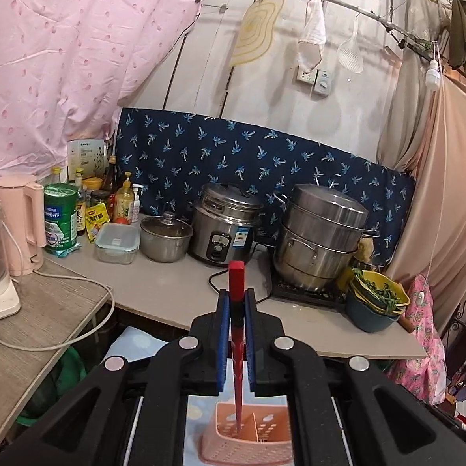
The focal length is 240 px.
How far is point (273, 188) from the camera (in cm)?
102.4
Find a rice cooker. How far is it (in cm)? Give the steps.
Position in the image: (226, 217)
Endpoints: (192, 219), (254, 230)
Apparent span = √((254 − 192)² + (230 − 219)²) = 63 px
Real span ≈ 22.0 cm
Distance = focal length × real span ÷ apparent span = 240 × 22.0 ÷ 63 = 83.8 cm
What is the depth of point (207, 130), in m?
0.959
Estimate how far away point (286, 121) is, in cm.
103.1
